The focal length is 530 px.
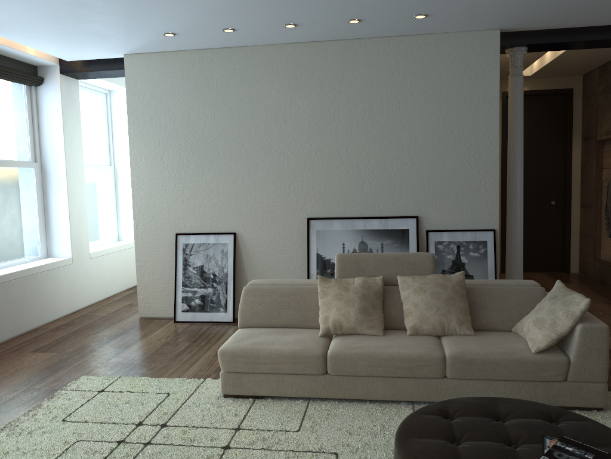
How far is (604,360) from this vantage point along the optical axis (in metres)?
3.33

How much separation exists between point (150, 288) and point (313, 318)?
2.72 metres

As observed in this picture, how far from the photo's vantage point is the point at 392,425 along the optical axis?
3278 mm

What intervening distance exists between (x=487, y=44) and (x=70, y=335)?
17.1 feet

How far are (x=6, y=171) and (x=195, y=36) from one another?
2.65m

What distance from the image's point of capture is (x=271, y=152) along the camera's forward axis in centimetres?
576

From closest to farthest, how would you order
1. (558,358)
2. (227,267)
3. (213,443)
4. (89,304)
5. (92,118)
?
(213,443)
(558,358)
(227,267)
(89,304)
(92,118)

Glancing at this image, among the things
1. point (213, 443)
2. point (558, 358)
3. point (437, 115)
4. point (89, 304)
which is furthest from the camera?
point (89, 304)

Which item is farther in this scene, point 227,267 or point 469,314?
point 227,267

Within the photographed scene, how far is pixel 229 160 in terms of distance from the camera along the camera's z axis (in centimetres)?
584

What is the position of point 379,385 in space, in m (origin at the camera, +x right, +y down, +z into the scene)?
(0.50, 1.05, 3.57)

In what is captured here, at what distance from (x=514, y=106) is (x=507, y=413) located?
4.03 metres

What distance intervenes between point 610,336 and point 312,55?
404 centimetres

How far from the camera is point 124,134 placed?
8.16m

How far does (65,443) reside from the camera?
3148 millimetres

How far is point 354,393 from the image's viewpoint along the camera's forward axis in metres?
3.60

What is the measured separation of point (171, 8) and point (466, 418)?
3810mm

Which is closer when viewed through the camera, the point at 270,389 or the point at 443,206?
the point at 270,389

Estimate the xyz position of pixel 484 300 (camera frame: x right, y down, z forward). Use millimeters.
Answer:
(1348, 538, 3990)

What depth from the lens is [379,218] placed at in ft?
18.5

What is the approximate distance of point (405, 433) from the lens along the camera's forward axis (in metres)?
2.47

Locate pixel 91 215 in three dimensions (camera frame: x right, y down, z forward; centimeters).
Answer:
(-307, -20, 760)

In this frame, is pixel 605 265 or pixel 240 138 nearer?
pixel 240 138
